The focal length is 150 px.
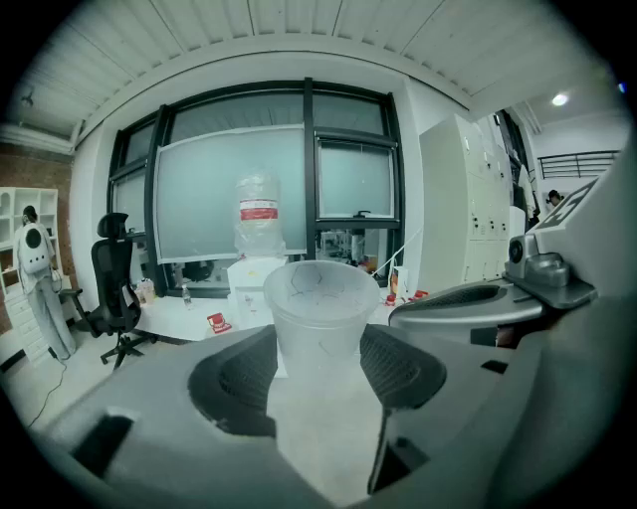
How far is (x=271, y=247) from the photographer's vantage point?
78.3cm

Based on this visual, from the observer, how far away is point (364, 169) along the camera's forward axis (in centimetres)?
131.9

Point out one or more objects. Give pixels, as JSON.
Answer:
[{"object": "cup", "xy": [320, 308]}]

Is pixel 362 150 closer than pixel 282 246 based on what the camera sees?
No

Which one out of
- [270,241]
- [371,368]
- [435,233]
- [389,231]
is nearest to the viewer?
[371,368]

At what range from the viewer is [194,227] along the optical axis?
1166 millimetres

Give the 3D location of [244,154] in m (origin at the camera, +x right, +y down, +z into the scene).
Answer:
(-0.674, -0.888, 1.130)

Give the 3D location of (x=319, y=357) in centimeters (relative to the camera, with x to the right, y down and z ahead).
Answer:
(0.0, 5.7, 7.1)

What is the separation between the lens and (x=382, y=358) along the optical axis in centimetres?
6.8

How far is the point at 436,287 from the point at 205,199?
212.2 cm

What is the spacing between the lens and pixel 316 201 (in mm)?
1253

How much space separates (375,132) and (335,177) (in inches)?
30.41

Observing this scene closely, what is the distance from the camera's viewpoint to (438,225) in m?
0.973

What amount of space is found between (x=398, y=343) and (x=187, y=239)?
1724mm

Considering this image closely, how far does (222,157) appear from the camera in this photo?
109.7 centimetres

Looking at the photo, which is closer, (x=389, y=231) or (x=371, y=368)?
(x=371, y=368)

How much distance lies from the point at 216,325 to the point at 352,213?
1.384 m

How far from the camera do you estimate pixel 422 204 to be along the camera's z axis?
1.116m
